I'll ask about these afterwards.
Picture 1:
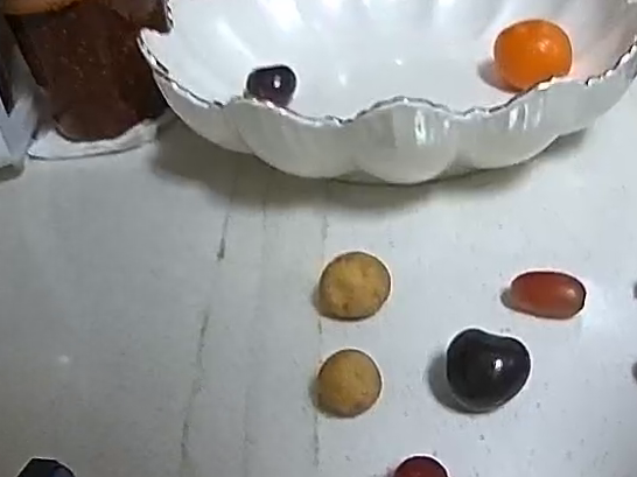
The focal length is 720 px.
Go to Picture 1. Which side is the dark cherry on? Right.
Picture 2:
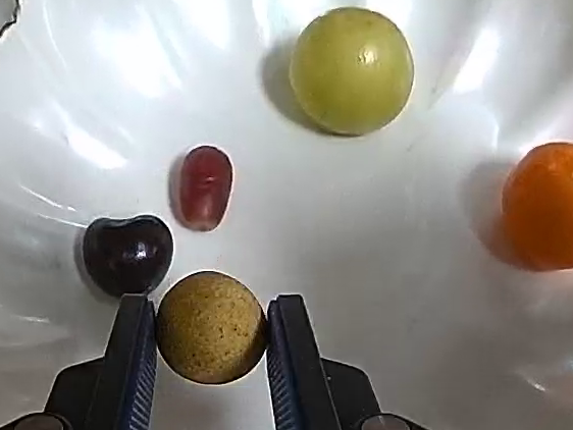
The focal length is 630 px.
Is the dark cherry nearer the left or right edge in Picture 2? Left.
